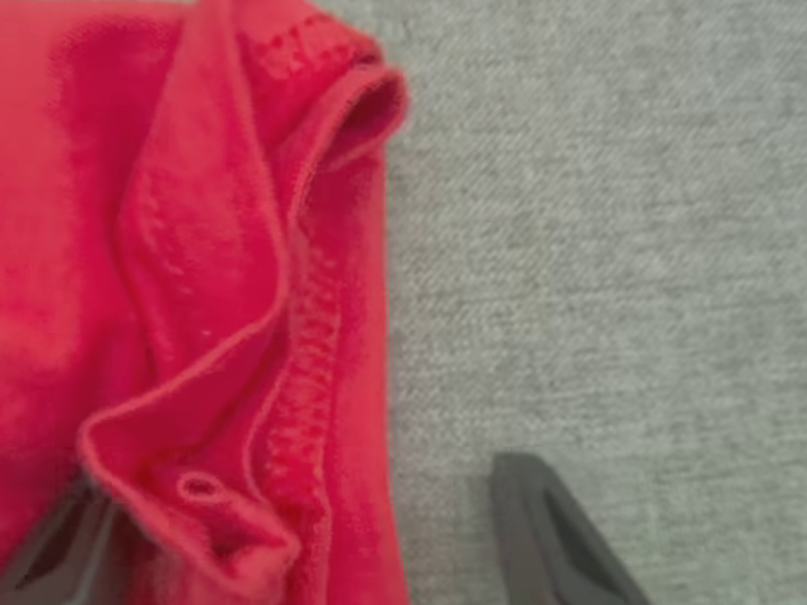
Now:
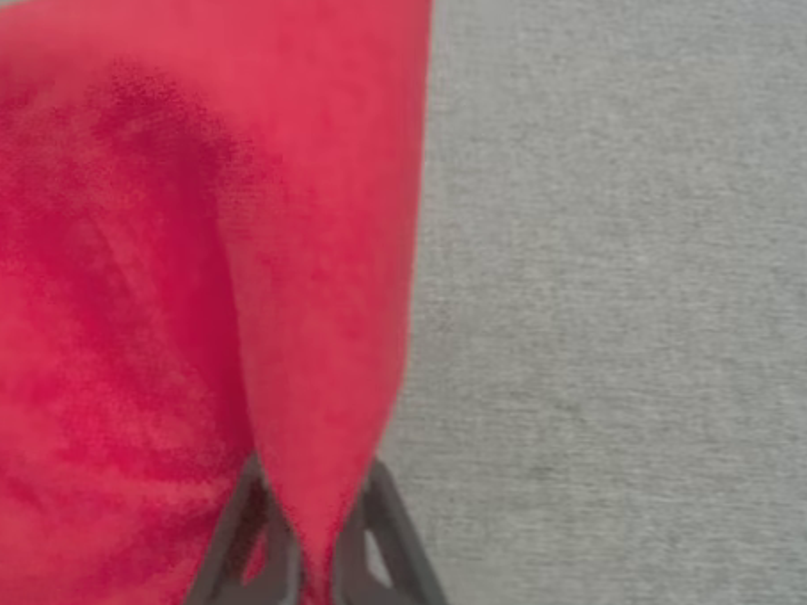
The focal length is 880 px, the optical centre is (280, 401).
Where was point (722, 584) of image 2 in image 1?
[748, 60]
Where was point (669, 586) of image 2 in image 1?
[671, 71]
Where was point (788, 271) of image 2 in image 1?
out of view
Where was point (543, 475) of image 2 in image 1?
out of view
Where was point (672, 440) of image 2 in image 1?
out of view
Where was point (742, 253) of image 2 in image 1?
out of view
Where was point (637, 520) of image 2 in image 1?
out of view
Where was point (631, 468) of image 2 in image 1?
out of view
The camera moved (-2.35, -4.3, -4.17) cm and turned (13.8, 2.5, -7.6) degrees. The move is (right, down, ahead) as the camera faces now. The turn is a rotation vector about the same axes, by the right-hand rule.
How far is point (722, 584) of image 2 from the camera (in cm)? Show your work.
Same point in image 1: (748, 60)
Lens distortion: small
Corrected for the turn = (748, 60) rotated by (-13.8, -2.5, 7.6) degrees = (702, 347)
Parallax in y = 347 - 584 = -237 px
Pixels from centre = 347 - 401 = -54 px
Depth = (focal length · move down - pixels from centre · move ahead) / parallax = (880 · (-4.3) - (-54) · (-4.17)) / (-237) = (-3784 - 225.18) / (-237) = -4009.18 / (-237) = 16.9 cm
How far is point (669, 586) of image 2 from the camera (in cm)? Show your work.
Same point in image 1: (671, 71)
Lens distortion: small
Corrected for the turn = (671, 71) rotated by (-13.8, -2.5, 7.6) degrees = (631, 347)
Parallax in y = 347 - 586 = -239 px
Pixels from centre = 347 - 401 = -54 px
Depth = (focal length · move down - pixels from centre · move ahead) / parallax = (880 · (-4.3) - (-54) · (-4.17)) / (-239) = (-3784 - 225.18) / (-239) = -4009.18 / (-239) = 16.8 cm
